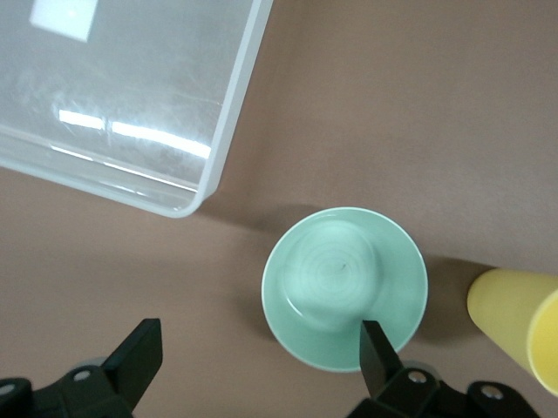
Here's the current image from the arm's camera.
In this photo, which edge of the cup at (512,304) faces toward the small white square label at (68,17): left or right? left
If x runs from the photo's left edge rightward, is the small white square label at (68,17)'s x minus the cup at (512,304)'s x negative? yes
